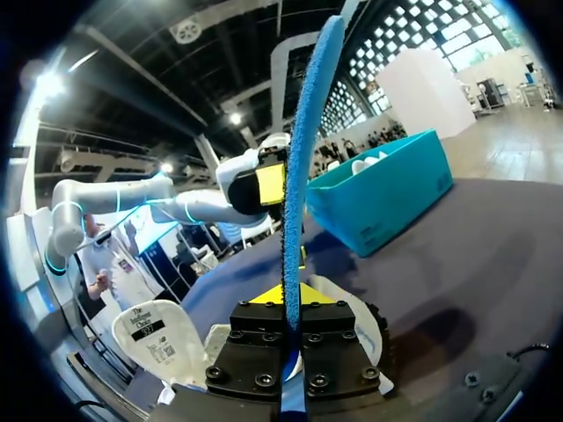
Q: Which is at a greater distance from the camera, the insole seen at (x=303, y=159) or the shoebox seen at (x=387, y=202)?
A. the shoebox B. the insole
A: A
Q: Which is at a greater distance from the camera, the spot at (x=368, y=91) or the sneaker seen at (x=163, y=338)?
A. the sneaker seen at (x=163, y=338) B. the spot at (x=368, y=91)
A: B
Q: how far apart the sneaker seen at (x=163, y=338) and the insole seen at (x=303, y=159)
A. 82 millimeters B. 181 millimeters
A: B
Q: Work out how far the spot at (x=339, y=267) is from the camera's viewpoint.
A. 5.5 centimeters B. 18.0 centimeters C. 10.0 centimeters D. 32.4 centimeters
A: D
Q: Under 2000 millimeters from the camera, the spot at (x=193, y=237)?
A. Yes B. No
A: B
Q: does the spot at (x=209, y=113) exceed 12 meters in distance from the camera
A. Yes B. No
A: B
